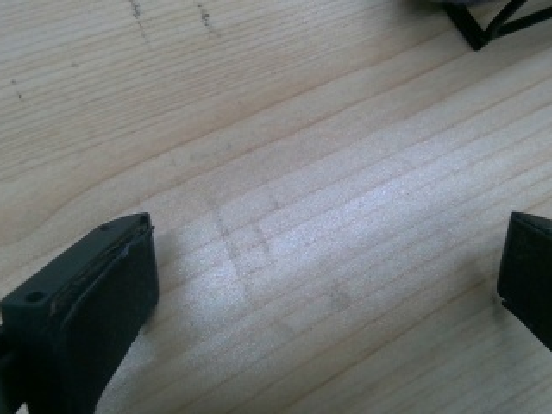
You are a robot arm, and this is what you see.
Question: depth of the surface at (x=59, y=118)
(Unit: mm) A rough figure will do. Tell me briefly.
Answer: 116 millimetres from the camera.

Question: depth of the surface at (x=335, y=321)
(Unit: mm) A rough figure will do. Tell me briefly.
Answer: 98 millimetres from the camera.

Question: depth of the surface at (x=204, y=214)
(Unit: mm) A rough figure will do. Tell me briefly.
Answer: 107 millimetres from the camera.

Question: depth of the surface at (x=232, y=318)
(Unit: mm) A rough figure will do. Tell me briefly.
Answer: 99 millimetres from the camera.

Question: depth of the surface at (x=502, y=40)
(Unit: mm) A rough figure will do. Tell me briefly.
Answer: 123 millimetres from the camera.

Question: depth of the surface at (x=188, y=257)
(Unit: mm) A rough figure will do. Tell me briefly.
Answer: 104 millimetres from the camera.

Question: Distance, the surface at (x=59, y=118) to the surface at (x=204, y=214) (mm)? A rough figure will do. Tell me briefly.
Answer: Estimated: 56 millimetres.

